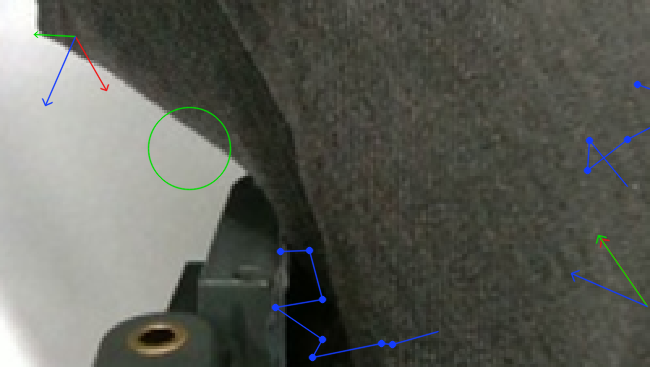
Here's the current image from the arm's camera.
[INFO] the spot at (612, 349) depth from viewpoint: 66 millimetres
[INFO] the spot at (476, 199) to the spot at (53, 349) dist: 159 millimetres
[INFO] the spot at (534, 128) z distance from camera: 67 millimetres
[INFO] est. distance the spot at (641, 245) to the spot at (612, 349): 10 millimetres
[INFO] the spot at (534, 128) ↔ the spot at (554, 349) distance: 21 millimetres
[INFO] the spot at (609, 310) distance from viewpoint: 66 millimetres
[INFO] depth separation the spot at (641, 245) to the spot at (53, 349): 125 millimetres
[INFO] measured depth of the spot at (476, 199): 67 millimetres
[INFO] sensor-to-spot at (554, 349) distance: 66 millimetres
